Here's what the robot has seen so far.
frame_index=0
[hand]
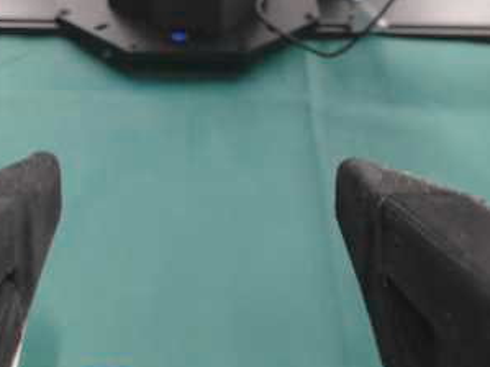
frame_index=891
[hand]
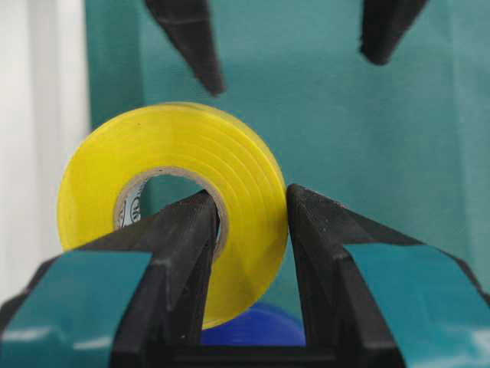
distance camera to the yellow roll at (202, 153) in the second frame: 142 millimetres.
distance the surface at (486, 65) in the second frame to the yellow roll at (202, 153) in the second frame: 155 millimetres.
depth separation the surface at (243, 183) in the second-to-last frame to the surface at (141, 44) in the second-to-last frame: 107 millimetres.
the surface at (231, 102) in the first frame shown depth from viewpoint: 736 millimetres.
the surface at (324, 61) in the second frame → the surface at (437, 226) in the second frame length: 91 millimetres.
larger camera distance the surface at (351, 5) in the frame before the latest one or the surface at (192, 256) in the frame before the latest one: The surface at (351, 5) in the frame before the latest one.
